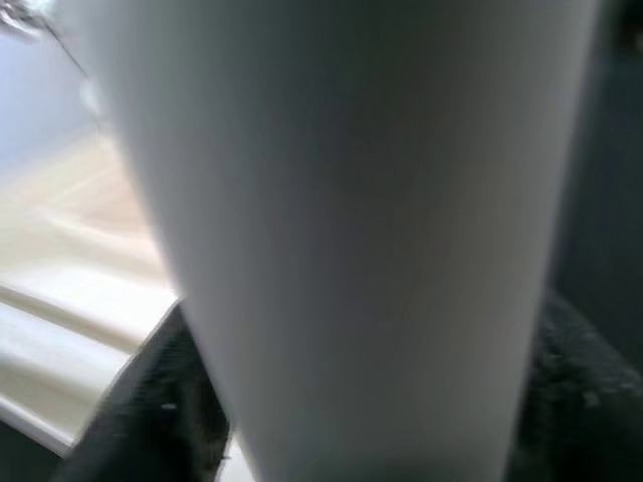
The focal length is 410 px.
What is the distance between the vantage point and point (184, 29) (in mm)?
42

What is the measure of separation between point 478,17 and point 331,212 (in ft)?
0.077

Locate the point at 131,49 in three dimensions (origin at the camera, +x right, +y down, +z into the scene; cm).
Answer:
(-2.1, -2.0, 4.5)

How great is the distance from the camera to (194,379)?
63 millimetres

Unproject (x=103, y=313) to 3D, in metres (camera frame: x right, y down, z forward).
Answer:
(-0.135, 0.049, 0.254)

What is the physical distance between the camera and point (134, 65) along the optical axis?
46 millimetres

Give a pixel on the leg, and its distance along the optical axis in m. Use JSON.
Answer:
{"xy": [351, 220], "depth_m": 0.045}

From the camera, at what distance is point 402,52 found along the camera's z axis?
0.123 ft

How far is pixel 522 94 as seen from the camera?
0.043m

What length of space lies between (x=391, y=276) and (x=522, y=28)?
29 mm

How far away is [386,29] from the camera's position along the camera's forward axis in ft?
0.121

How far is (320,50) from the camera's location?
0.124 ft

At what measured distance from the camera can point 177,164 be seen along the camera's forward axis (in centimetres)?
5.0

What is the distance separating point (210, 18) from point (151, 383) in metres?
0.050
